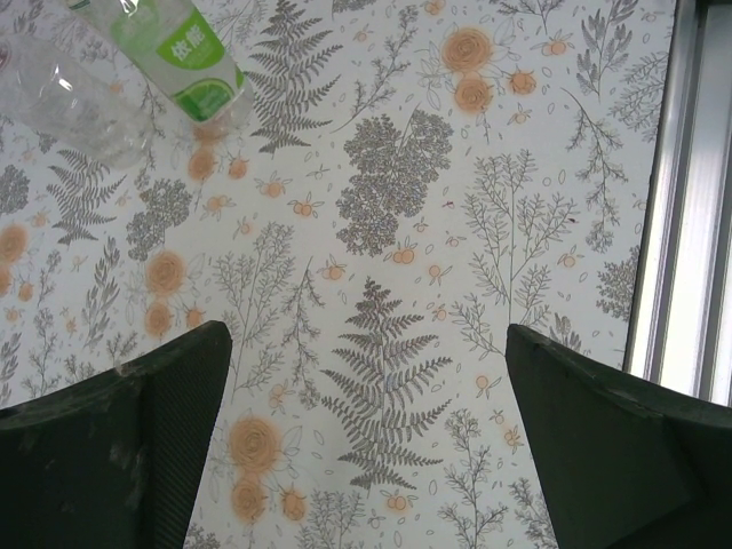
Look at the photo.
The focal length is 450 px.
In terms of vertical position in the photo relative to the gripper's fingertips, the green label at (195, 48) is further up.
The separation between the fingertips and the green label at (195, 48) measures 27.0 cm.
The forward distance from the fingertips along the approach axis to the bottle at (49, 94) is 24.3 cm.
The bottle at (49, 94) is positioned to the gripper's left.
